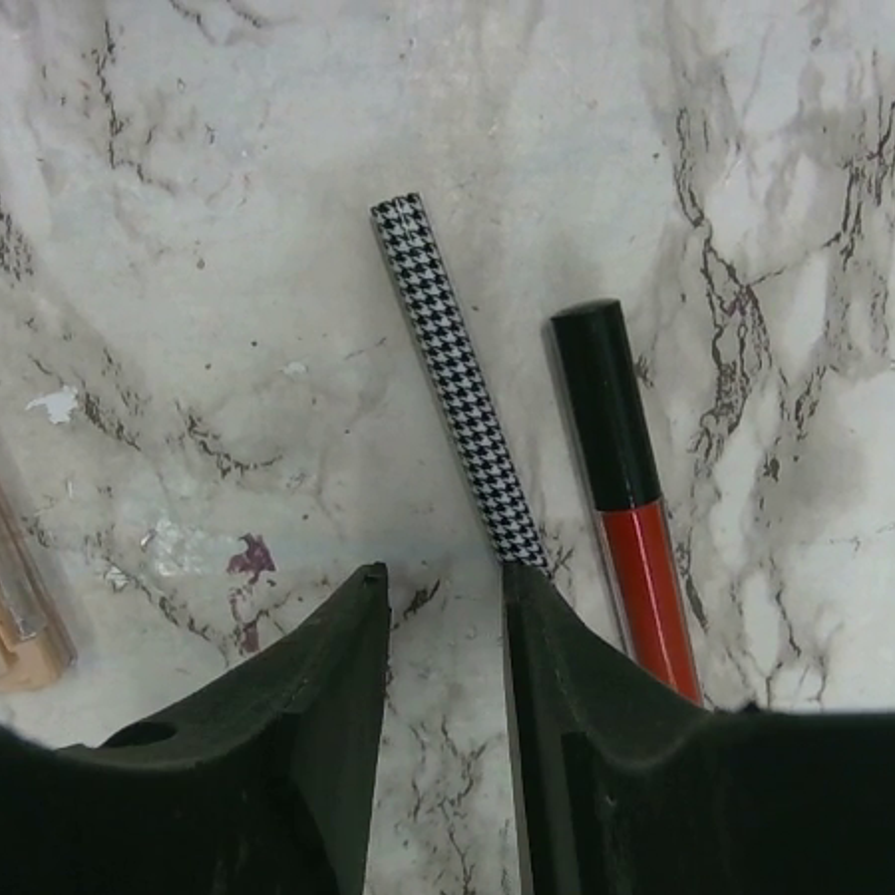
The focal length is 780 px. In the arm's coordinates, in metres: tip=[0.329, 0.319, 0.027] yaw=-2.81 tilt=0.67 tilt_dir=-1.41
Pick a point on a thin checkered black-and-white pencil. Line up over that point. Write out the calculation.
Thin checkered black-and-white pencil: at (400, 219)
Going straight down, the gripper lands at: (444, 567)
Error right in the image ~ -0.007 m
Error up in the image ~ 0.067 m
Image right, in the arm's axes = (cos(yaw), sin(yaw)) = (cos(-2.81), sin(-2.81)) = (-0.946, -0.326)
Image up, in the arm's axes = (-sin(yaw), cos(yaw)) = (0.326, -0.946)
Move = error right * image right + error up * image up = -0.007 * (-0.946, -0.326) + 0.067 * (0.326, -0.946) = (0.028, -0.061) m
Target = tip + move = (0.329, 0.319) + (0.028, -0.061) = (0.357, 0.258) m
Length of the move = sqrt(0.028**2 + (-0.061)**2) = 0.067 m
Lined up to begin with (within 0.02 m)? 0.067 >= 0.02, so no
